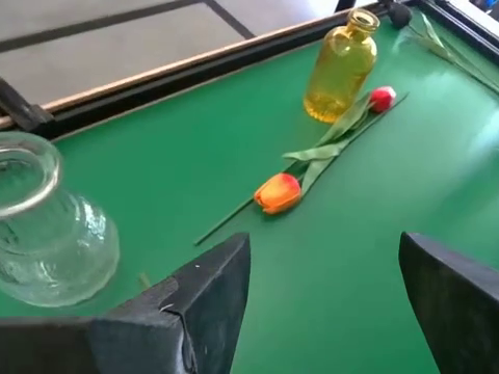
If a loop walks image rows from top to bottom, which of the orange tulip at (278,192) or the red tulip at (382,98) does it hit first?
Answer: the red tulip
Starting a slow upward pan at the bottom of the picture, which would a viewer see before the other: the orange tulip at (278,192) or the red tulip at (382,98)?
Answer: the orange tulip
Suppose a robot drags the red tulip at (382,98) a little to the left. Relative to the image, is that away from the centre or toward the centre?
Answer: toward the centre
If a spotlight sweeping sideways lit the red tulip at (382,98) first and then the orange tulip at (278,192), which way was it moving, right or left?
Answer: left
